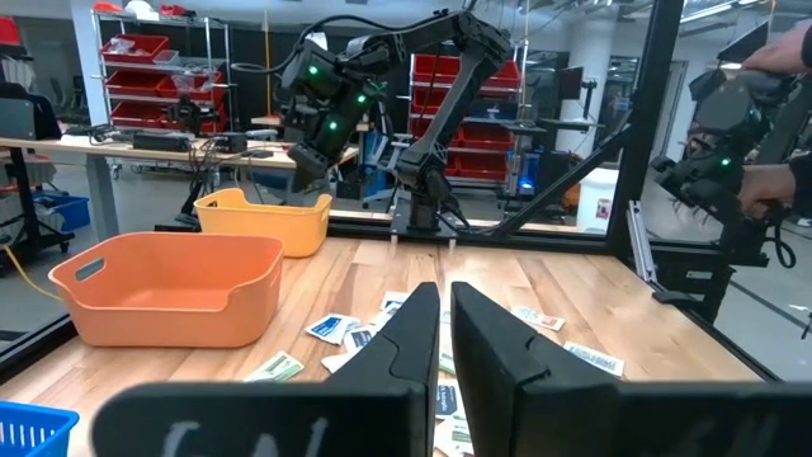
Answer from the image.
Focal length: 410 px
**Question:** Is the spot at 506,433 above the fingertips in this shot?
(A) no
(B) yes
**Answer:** (A)

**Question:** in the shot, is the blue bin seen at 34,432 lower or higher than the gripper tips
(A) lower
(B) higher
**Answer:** (A)

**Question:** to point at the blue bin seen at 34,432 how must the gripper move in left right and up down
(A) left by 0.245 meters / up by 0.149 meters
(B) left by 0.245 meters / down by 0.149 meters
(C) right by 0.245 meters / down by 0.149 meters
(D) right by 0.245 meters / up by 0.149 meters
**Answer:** (B)

